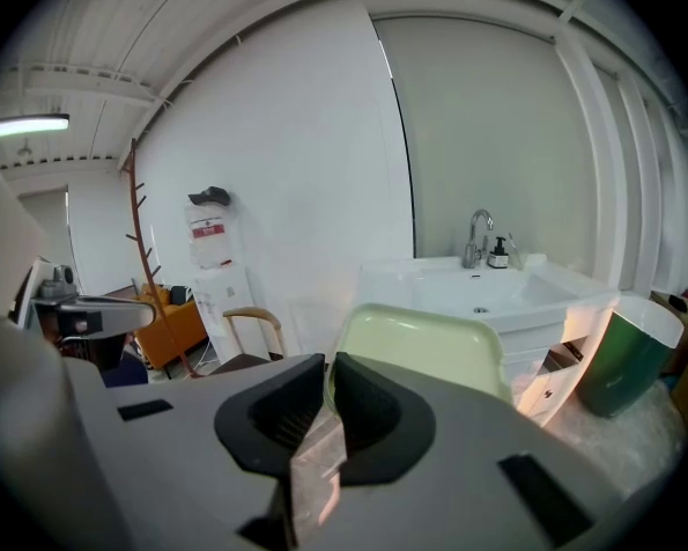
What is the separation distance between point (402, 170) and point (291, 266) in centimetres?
78.2

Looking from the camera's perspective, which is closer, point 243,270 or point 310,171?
point 310,171

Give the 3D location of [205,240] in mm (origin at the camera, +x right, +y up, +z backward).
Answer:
(-837, 209, -867)

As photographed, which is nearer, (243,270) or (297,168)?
(297,168)

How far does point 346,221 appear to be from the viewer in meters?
0.850

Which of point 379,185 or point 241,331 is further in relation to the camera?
point 241,331

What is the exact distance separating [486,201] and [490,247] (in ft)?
0.930

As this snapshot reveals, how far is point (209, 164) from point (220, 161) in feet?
0.411

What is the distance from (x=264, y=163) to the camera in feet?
2.795

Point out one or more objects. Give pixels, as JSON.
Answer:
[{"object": "green dish", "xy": [427, 347]}]

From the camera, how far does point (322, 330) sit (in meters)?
1.091

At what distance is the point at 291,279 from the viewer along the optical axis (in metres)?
1.030

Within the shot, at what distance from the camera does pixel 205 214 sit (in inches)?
32.70

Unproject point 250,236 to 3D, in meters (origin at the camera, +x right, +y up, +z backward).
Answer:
(-0.600, 0.247, -1.016)

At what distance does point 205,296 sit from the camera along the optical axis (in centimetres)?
90.2

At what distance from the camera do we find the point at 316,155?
2.555 ft

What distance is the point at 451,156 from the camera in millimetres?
747

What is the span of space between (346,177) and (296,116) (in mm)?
477
